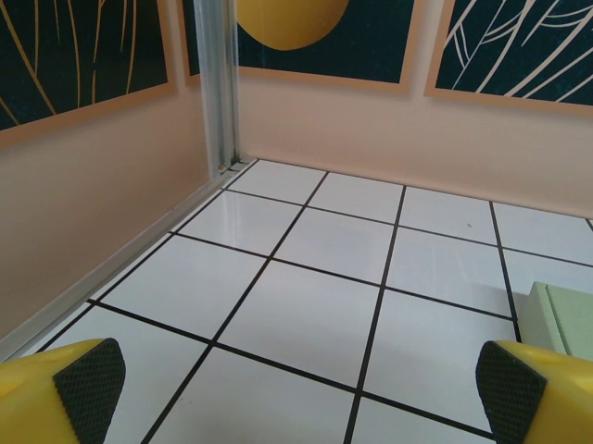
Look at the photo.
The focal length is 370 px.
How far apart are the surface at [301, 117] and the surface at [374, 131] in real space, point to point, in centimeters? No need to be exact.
10 centimeters
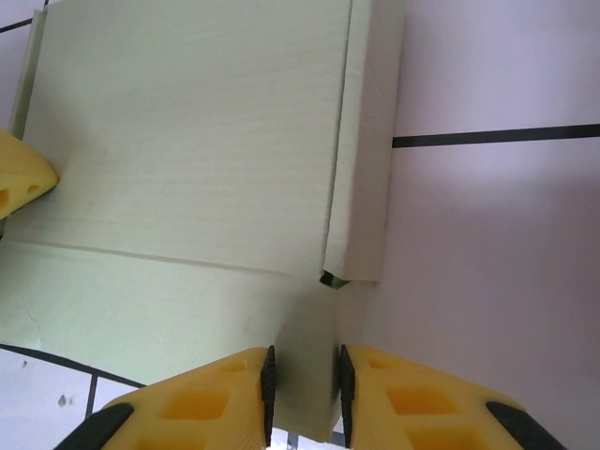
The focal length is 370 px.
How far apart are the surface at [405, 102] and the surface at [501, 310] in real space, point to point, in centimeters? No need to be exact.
7 centimeters
